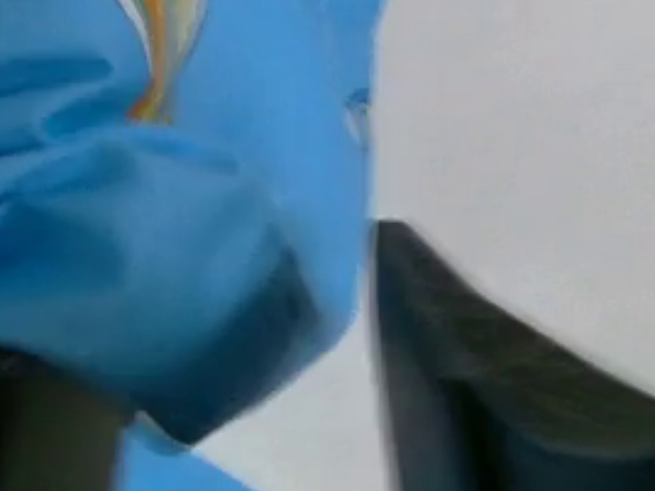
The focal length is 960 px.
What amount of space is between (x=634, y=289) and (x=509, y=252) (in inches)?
3.62

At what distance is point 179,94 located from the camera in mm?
158

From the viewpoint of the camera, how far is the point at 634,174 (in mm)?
353

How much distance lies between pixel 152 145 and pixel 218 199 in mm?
13

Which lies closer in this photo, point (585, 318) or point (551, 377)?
point (551, 377)

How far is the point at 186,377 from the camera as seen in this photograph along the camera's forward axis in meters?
0.136

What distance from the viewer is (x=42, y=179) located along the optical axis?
13.5cm

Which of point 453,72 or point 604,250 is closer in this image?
point 453,72

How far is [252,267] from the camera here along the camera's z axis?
0.142 metres

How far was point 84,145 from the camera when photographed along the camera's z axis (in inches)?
5.45

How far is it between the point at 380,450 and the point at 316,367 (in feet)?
0.163

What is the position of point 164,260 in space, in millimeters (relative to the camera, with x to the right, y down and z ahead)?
(-22, 2, 132)

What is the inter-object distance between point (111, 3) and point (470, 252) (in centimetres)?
18.0

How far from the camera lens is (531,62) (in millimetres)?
289

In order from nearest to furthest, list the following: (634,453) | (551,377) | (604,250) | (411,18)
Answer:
1. (634,453)
2. (551,377)
3. (411,18)
4. (604,250)

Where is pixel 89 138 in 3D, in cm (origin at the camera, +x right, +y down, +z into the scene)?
(-3.5, -1.6, 14.0)

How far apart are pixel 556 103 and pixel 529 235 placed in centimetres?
4.5

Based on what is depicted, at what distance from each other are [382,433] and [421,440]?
213mm

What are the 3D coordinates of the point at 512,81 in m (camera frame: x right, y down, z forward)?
(0.055, -0.049, 0.287)

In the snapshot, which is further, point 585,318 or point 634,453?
point 585,318

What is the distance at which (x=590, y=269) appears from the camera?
1.166 feet

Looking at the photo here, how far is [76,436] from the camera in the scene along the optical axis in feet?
0.363

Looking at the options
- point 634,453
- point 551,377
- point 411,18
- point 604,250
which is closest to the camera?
point 634,453
